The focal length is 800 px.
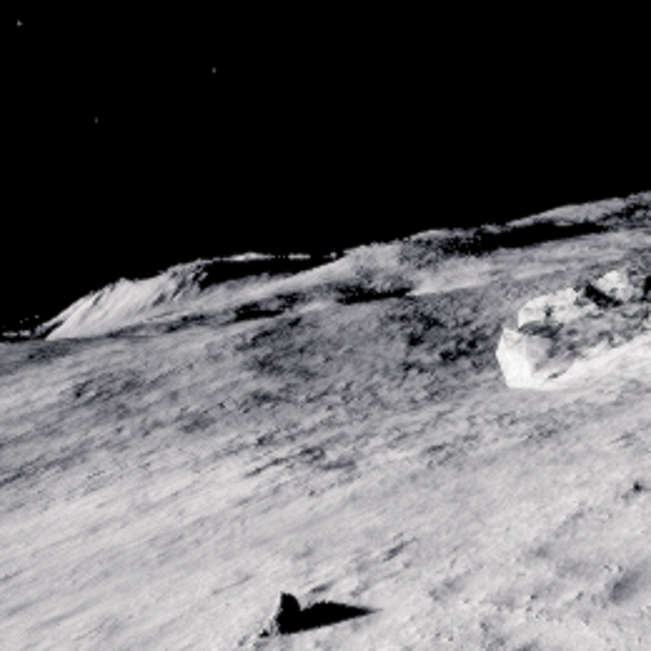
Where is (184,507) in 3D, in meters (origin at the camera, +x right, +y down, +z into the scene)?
(-4.32, 5.43, 23.45)

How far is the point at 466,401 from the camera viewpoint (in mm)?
40286

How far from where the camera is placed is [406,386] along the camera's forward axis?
54344 millimetres

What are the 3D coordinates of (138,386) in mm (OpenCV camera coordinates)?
(-18787, 6265, 77265)

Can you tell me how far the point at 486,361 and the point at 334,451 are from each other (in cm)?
3299

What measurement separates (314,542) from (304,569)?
183cm

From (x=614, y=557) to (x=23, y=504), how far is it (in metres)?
35.0

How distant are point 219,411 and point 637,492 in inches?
1926

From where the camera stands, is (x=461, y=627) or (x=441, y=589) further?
(x=441, y=589)

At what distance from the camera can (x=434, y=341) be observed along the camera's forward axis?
238 ft

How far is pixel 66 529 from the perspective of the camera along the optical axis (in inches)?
1009

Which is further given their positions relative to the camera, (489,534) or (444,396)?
(444,396)

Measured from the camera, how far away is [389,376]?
60.0 m

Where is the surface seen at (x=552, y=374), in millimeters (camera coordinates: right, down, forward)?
(10739, 2476, 41439)

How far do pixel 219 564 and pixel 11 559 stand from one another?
11.4 meters

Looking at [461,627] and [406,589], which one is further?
[406,589]

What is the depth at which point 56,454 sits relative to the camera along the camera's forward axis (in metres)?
53.6

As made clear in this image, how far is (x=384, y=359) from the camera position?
68290 millimetres

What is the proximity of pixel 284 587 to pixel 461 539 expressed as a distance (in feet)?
7.79

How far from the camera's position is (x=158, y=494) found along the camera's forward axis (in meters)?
29.0

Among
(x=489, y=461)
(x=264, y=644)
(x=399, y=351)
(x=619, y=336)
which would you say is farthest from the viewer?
(x=399, y=351)

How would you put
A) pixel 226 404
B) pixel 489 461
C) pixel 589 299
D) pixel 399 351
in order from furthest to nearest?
pixel 399 351 > pixel 226 404 > pixel 589 299 > pixel 489 461

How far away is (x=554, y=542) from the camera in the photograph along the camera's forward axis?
9205mm
